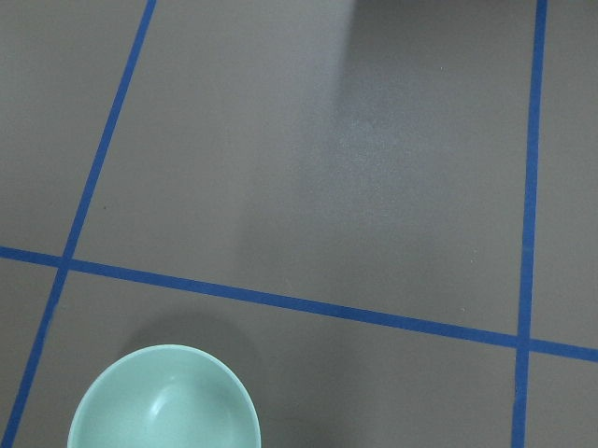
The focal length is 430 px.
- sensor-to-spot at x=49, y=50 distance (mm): 448
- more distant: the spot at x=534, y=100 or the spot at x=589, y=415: spot at x=534, y=100
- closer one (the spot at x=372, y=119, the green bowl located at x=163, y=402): green bowl located at x=163, y=402
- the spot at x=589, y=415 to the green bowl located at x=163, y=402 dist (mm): 337
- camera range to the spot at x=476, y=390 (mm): 345
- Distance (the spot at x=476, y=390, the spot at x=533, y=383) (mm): 47
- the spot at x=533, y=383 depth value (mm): 344
